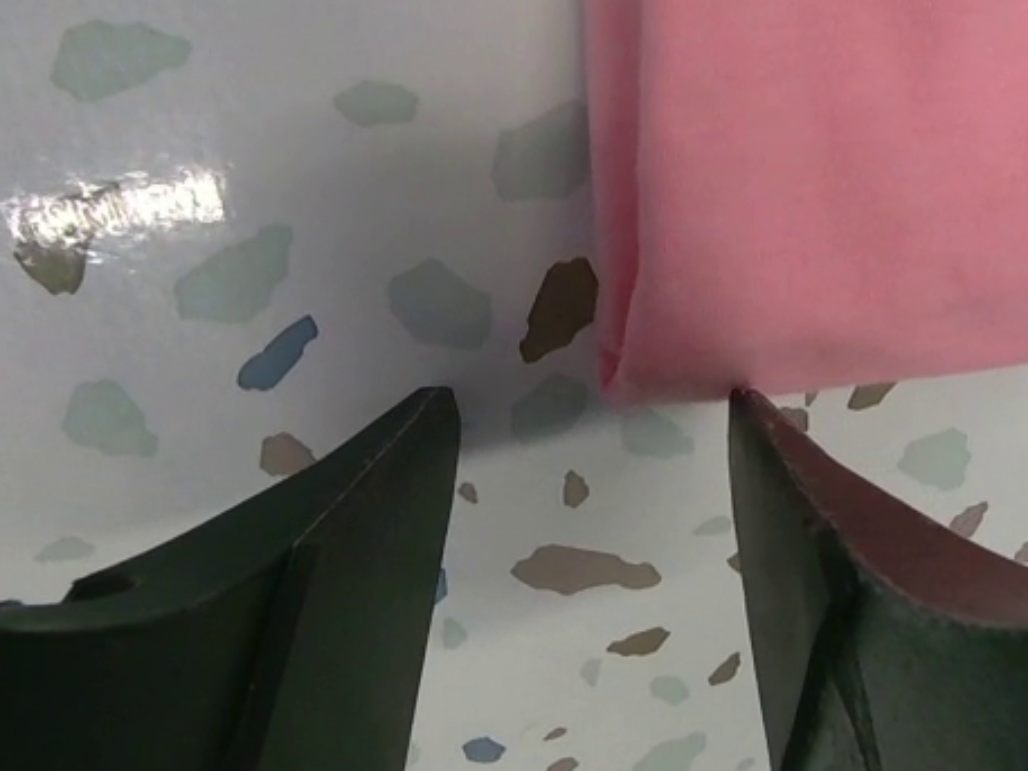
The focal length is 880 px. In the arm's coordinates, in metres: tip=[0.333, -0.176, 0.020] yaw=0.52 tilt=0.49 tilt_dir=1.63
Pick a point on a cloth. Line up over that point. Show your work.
Cloth: pixel (966, 1)
Where the gripper would land: (579, 378)
Gap right in the picture ≈ 0.056 m
Gap up in the picture ≈ 0.066 m
Picture right, in the arm's axes = (cos(yaw), sin(yaw)) = (cos(0.52), sin(0.52)) = (0.868, 0.497)
Picture up, in the arm's axes = (-sin(yaw), cos(yaw)) = (-0.497, 0.868)
Move = gap right · picture right + gap up · picture up = 0.056 · (0.868, 0.497) + 0.066 · (-0.497, 0.868) = (0.016, 0.085) m
Target = tip + move = (0.333, -0.176) + (0.016, 0.085) = (0.349, -0.091) m
Distance to move = √(0.016² + 0.085²) = 0.086 m
Lined up before the move (within 0.02 m)? 0.086 ≥ 0.02, so no
